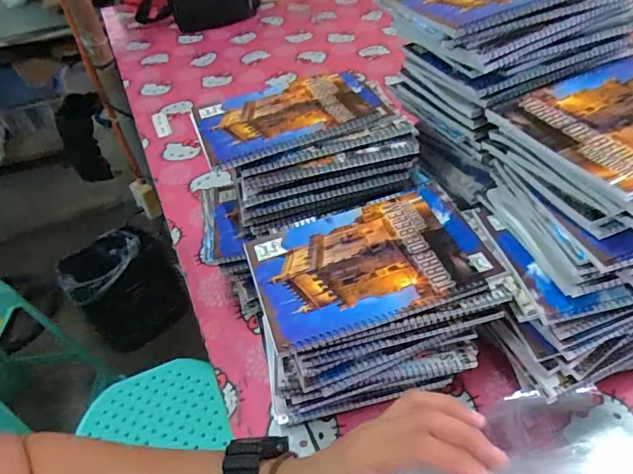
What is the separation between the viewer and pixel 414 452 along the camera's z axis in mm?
267

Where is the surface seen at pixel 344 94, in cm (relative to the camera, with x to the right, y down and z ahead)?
(3.6, -18.2, 59.4)

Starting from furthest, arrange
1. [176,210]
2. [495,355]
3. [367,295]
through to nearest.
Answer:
[176,210] → [495,355] → [367,295]

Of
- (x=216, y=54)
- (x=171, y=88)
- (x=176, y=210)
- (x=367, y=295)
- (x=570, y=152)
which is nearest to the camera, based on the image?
(x=570, y=152)

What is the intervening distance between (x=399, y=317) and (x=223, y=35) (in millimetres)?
1131

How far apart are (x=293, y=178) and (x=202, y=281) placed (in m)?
0.278

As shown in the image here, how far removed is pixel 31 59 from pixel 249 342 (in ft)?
7.066

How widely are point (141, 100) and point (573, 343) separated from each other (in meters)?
1.123

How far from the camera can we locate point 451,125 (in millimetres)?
507

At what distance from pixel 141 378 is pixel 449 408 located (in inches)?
28.82

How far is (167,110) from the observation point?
108.4 cm

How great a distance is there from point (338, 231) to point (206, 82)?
2.655ft

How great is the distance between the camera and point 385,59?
3.899 feet

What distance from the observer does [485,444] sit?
26.5 centimetres

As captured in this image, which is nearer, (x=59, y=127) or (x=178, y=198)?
(x=178, y=198)

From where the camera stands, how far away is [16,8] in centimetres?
231.8

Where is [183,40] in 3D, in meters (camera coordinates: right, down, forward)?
(-0.396, -0.587, 1.404)

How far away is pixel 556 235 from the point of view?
390 millimetres

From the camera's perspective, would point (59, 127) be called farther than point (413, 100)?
Yes

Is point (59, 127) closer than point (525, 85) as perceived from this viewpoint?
No

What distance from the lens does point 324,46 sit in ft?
4.133

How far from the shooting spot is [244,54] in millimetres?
1272

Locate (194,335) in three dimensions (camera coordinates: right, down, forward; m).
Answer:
(-0.425, 0.343, 1.637)
